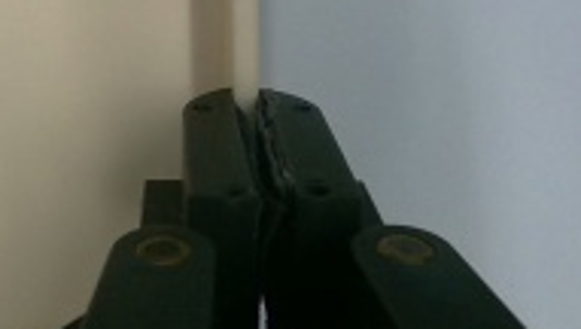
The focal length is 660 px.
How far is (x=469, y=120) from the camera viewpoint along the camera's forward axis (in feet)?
0.530

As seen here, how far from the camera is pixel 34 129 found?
0.110 meters

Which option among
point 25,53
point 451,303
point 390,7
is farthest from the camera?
point 390,7

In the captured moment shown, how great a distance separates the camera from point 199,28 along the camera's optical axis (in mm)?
113

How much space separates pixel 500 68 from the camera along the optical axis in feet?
0.537

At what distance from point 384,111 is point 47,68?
0.252 feet

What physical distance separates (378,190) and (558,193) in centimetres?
4.8

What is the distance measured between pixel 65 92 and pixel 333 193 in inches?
2.26

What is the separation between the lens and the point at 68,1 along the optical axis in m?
0.109

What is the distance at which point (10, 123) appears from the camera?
109 millimetres

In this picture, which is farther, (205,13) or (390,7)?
(390,7)

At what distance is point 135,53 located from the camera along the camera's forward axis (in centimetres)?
11.2

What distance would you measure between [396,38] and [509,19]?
0.099ft

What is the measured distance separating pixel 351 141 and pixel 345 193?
2.94 inches

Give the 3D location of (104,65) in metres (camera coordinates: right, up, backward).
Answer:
(-0.032, 0.017, -0.112)

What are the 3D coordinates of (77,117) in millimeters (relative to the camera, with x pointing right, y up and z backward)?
(-37, 8, -112)

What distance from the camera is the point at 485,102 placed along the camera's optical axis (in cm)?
16.3

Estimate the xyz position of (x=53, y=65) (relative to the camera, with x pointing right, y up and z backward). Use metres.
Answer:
(-0.041, 0.017, -0.109)

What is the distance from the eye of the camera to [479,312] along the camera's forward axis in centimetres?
6.5

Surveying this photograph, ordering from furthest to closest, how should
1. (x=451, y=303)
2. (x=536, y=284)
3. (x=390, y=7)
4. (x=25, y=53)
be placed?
1. (x=536, y=284)
2. (x=390, y=7)
3. (x=25, y=53)
4. (x=451, y=303)

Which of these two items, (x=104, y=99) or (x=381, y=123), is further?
(x=381, y=123)

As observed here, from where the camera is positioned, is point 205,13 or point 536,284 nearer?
point 205,13
